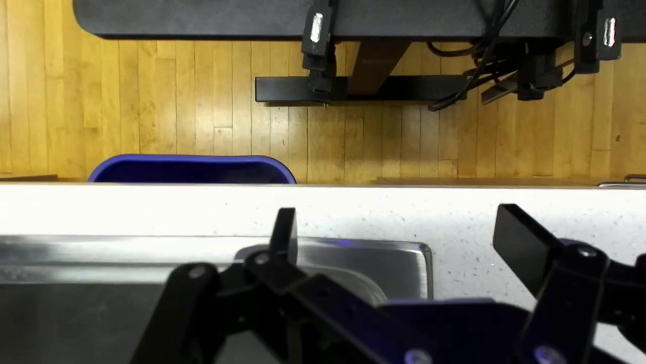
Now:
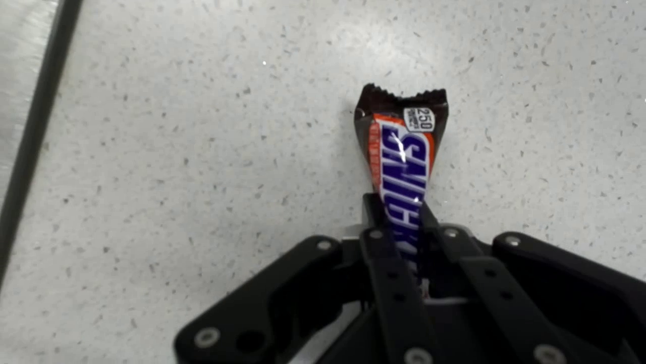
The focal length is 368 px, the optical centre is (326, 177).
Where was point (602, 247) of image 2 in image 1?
out of view
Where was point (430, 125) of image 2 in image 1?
out of view
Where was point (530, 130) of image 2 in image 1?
out of view
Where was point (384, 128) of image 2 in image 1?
out of view
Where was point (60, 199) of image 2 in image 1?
out of view
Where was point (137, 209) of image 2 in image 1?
out of view
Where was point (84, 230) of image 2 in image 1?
out of view
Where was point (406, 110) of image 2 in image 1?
out of view
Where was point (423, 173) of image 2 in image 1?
out of view
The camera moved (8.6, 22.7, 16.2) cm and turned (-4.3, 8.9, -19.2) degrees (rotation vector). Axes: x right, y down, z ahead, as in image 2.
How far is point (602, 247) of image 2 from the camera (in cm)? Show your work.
In image 1: out of view, so can't triangulate
Depth ≈ 19.5 cm
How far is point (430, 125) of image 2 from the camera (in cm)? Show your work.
In image 1: out of view, so can't triangulate
Depth ≈ 14.8 cm
